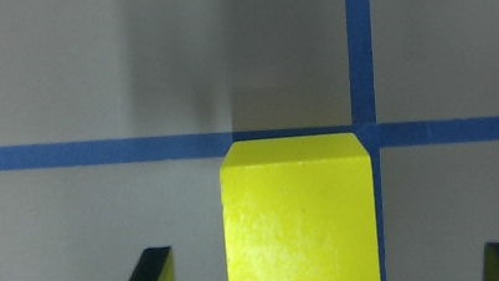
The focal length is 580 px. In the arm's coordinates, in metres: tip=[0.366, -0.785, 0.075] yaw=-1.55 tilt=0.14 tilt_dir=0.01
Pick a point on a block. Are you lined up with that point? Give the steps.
Block: pixel (298, 194)
Spot straight below the gripper: (320, 237)
Gap right in the picture ≈ -0.007 m
Gap up in the picture ≈ 0.014 m
Picture right, in the arm's axes = (cos(yaw), sin(yaw)) = (cos(-1.55), sin(-1.55)) = (0.021, -1.000)
Picture up, in the arm's axes = (-sin(yaw), cos(yaw)) = (1.000, 0.021)
Move = gap right × picture right + gap up × picture up = -0.007 × (0.021, -1.000) + 0.014 × (1.000, 0.021) = (0.014, 0.007) m
New position = tip + move = (0.366, -0.785) + (0.014, 0.007) = (0.380, -0.778) m
Distance to move = √(0.014² + 0.007²) = 0.016 m
Lined up (within 0.02 m)? 0.016 < 0.02, so yes
